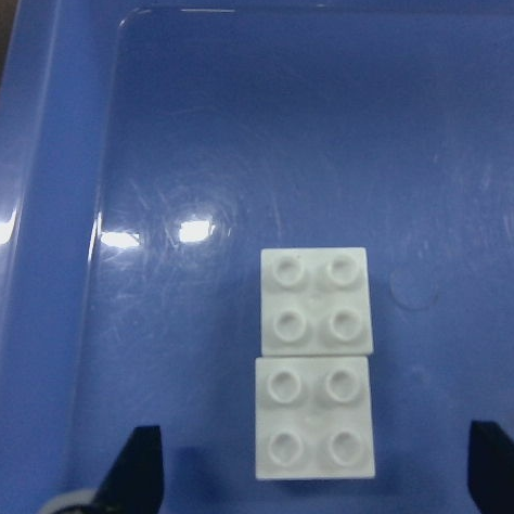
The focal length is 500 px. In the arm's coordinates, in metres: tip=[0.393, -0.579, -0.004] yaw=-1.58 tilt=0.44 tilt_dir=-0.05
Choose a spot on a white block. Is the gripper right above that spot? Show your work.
White block: pixel (312, 399)
Where the gripper would land: (313, 438)
Gap right in the image ≈ -0.002 m
Gap up in the image ≈ 0.010 m
Image right, in the arm's axes = (cos(yaw), sin(yaw)) = (cos(-1.58), sin(-1.58)) = (-0.009, -1.000)
Image up, in the arm's axes = (-sin(yaw), cos(yaw)) = (1.000, -0.009)
Move = gap right × image right + gap up × image up = -0.002 × (-0.009, -1.000) + 0.010 × (1.000, -0.009) = (0.010, 0.002) m
Target = tip + move = (0.393, -0.579) + (0.010, 0.002) = (0.403, -0.577) m
Length of the move = √(0.010² + 0.002²) = 0.010 m
Lined up (within 0.02 m)? 0.010 < 0.02, so yes
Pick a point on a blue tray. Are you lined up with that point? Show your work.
Blue tray: pixel (178, 139)
Where the gripper would land: (313, 438)
Gap right in the image ≈ -0.046 m
Gap up in the image ≈ 0.104 m
Image right, in the arm's axes = (cos(yaw), sin(yaw)) = (cos(-1.58), sin(-1.58)) = (-0.009, -1.000)
Image up, in the arm's axes = (-sin(yaw), cos(yaw)) = (1.000, -0.009)
Move = gap right × image right + gap up × image up = -0.046 × (-0.009, -1.000) + 0.104 × (1.000, -0.009) = (0.104, 0.045) m
Target = tip + move = (0.393, -0.579) + (0.104, 0.045) = (0.497, -0.534) m
Length of the move = √(0.104² + 0.045²) = 0.113 m
Lined up (within 0.02 m)? 0.113 ≥ 0.02, so no
